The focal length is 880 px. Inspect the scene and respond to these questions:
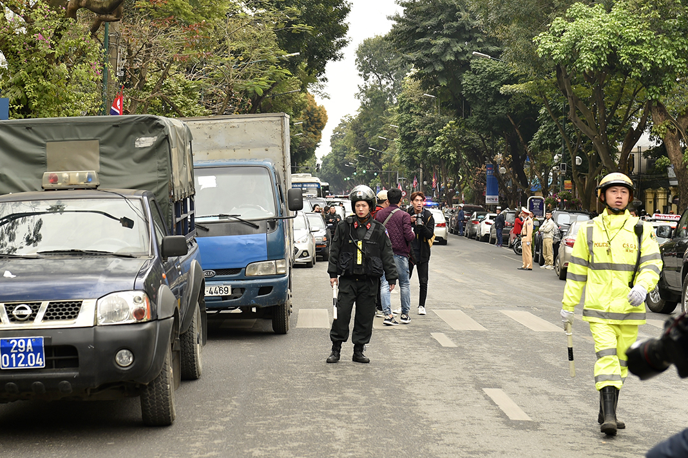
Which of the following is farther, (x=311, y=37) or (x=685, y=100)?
(x=311, y=37)

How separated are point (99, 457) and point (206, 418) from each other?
1.18 m

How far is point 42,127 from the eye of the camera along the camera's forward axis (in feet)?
27.2

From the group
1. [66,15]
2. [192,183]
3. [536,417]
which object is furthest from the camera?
[66,15]

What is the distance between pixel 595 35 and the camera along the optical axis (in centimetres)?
2497

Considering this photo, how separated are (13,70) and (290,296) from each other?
7503mm

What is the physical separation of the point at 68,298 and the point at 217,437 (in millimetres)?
1360

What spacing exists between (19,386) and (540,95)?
32209 millimetres

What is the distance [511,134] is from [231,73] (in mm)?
20789

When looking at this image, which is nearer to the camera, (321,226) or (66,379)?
(66,379)

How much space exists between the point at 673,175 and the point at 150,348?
129 feet

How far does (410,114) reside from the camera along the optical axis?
223 ft

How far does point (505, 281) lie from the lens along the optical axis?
66.3ft

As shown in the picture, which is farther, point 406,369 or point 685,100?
point 685,100

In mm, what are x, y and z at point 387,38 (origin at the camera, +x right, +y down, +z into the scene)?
(2444, -10681, 49688)

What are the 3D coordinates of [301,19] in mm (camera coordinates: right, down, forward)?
(-2012, -9835, 41531)

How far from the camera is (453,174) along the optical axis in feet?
229

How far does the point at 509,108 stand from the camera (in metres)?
44.9

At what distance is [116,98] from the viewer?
1798 cm

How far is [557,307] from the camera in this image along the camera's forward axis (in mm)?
14852

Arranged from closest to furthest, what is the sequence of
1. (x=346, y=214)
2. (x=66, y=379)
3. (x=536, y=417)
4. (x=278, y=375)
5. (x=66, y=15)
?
1. (x=66, y=379)
2. (x=536, y=417)
3. (x=278, y=375)
4. (x=66, y=15)
5. (x=346, y=214)

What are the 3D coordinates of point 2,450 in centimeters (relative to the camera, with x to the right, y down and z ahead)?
(-215, 140, 558)

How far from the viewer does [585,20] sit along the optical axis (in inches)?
986
